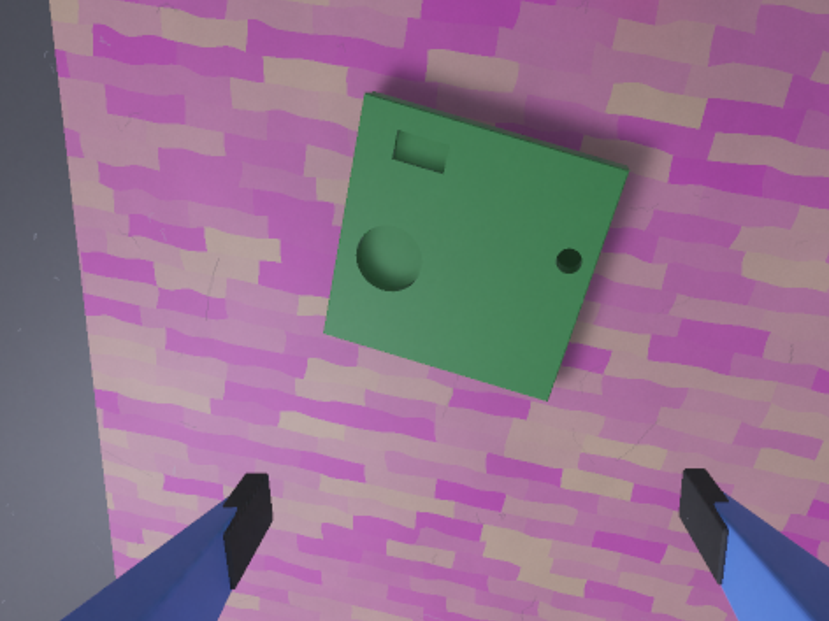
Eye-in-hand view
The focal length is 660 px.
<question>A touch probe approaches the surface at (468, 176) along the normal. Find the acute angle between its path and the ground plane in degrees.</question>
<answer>90 deg</answer>
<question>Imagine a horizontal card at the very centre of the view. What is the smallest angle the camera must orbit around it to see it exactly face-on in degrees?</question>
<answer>24 deg</answer>
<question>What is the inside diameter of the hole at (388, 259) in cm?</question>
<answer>2.6 centimetres</answer>
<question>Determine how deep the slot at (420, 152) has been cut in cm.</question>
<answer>0.3 centimetres</answer>
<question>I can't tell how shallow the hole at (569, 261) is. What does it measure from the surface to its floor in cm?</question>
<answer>0.9 centimetres</answer>
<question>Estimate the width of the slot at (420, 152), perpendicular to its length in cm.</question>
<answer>1.0 centimetres</answer>
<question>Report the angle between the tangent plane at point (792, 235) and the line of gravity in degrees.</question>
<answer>90 deg</answer>
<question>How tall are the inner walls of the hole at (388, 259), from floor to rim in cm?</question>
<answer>0.6 centimetres</answer>
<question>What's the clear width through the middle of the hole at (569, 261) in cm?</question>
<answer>0.9 centimetres</answer>
